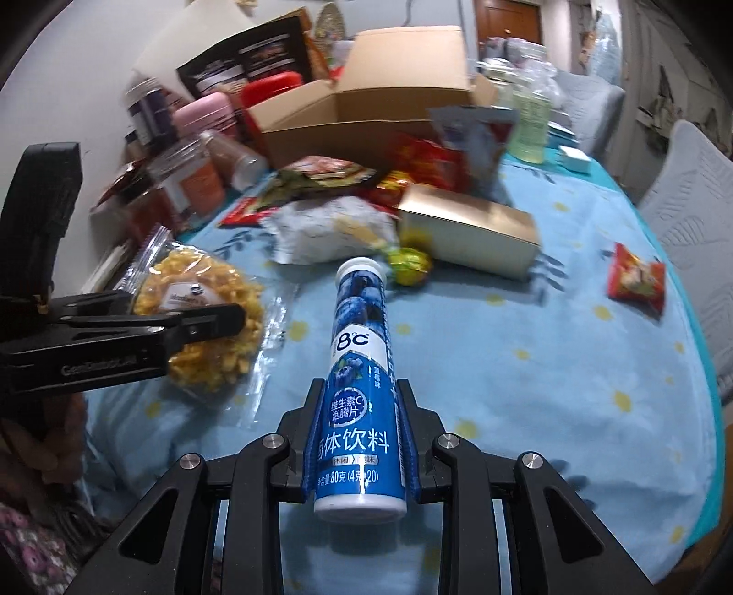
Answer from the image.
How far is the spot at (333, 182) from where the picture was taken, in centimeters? 21 centimeters.
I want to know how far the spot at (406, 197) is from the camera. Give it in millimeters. 181 millimeters.
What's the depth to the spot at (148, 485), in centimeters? 11 centimeters.
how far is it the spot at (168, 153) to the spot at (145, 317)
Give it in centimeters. 33 centimeters.
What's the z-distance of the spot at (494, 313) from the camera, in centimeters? 17 centimeters.
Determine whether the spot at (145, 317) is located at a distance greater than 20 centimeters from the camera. Nope.
